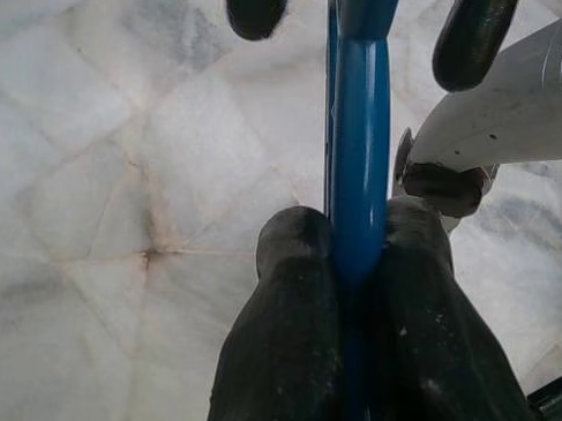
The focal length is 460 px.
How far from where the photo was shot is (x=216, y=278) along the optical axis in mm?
769

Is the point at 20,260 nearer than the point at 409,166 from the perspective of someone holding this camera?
No

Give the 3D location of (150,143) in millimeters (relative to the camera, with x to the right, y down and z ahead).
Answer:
(-226, -117, 818)

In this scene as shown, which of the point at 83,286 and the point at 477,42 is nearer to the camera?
the point at 477,42

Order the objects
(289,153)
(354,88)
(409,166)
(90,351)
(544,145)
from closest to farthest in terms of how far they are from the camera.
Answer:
(354,88) < (544,145) < (409,166) < (90,351) < (289,153)

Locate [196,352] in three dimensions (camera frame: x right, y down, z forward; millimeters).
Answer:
(-133, 226, 738)

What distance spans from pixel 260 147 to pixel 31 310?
0.455m

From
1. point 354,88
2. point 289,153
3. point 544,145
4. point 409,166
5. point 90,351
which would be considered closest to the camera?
point 354,88

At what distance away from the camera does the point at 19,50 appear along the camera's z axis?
0.856 meters

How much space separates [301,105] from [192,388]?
0.524m

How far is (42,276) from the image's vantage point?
751 millimetres

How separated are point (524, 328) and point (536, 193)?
0.257 meters

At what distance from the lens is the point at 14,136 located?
2.653 ft

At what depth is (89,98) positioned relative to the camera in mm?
833

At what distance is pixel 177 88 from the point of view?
84.7 cm

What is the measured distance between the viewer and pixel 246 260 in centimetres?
78.1

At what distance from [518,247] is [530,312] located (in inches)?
4.65

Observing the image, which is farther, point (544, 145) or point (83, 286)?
point (83, 286)

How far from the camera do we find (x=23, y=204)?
0.778 meters

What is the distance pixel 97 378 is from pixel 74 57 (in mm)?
562

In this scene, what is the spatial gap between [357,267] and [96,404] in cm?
75.2

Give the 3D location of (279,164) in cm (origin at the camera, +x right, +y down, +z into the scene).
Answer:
(-0.1, -8.2, 82.9)

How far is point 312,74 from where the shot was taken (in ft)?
2.880
